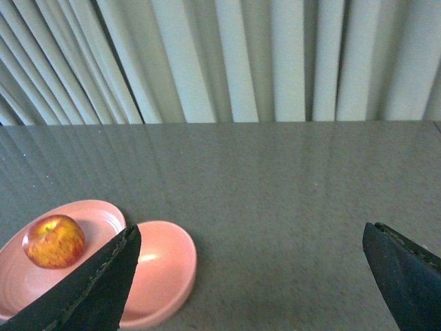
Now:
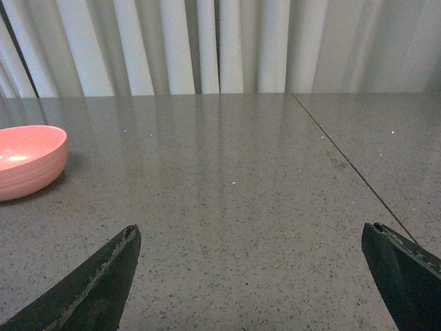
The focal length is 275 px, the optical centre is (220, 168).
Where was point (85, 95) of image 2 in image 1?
[187, 121]
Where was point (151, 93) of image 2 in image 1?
[255, 120]
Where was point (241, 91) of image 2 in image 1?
[363, 118]
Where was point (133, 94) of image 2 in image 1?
[235, 120]
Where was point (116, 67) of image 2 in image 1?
[219, 94]
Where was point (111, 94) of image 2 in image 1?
[213, 120]
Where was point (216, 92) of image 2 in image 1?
[331, 119]
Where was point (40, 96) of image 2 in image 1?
[146, 123]
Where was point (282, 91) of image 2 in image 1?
[419, 118]
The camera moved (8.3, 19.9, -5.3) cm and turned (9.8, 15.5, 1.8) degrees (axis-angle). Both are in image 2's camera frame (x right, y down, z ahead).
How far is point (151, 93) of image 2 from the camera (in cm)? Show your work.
In image 1: (255, 120)
Lens distortion: small
Corrected for the turn = (255, 120) rotated by (-9.8, -15.5, -1.8) degrees = (179, 168)
Shift in y = 168 - 93 = 75 px
Pixels from centre = 168 - 168 = 0 px
Depth = (focal length × move down - pixels from centre × move ahead) / shift = (275 × 19.9 - 0 × (-5.3)) / 75 = (5472.5 - 0) / 75 = 5472.5 / 75 = 73.0 cm
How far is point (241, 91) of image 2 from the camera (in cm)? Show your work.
In image 1: (363, 118)
Lens distortion: small
Corrected for the turn = (363, 118) rotated by (-9.8, -15.5, -1.8) degrees = (276, 165)
Shift in y = 165 - 91 = 74 px
Pixels from centre = 165 - 168 = -3 px
Depth = (focal length × move down - pixels from centre × move ahead) / shift = (275 × 19.9 - (-3) × (-5.3)) / 74 = (5472.5 - 15.9) / 74 = 5456.6 / 74 = 73.7 cm
